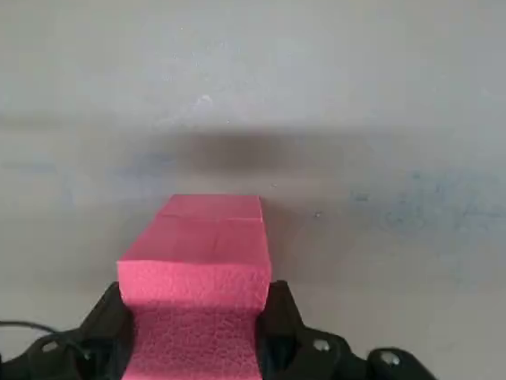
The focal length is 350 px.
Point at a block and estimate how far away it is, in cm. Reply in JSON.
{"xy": [194, 275], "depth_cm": 12.1}
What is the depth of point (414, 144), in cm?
23.7
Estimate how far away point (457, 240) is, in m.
0.249
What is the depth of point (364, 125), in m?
0.236
